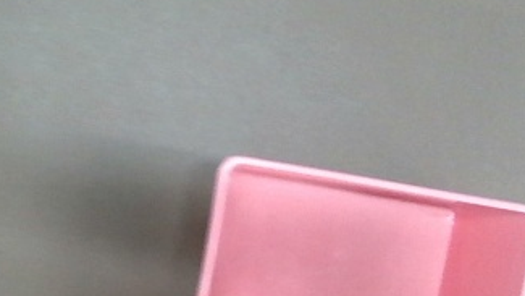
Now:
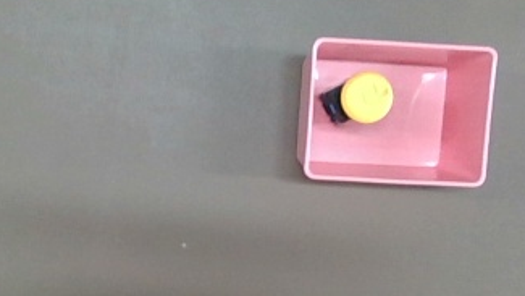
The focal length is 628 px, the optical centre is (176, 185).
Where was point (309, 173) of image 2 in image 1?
out of view
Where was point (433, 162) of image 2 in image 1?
out of view
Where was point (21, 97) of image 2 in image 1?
out of view
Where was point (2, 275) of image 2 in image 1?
out of view
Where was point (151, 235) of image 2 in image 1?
out of view
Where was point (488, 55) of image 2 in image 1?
out of view
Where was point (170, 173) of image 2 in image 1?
out of view
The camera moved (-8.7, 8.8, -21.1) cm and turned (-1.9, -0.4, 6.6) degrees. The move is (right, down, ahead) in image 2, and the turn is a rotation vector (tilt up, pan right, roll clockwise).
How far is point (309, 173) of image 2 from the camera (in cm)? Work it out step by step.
Same point in image 1: out of view, so can't triangulate
Estimated depth: about 49.5 cm
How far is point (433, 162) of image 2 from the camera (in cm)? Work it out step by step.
Same point in image 1: out of view, so can't triangulate
Estimated depth: about 55.9 cm
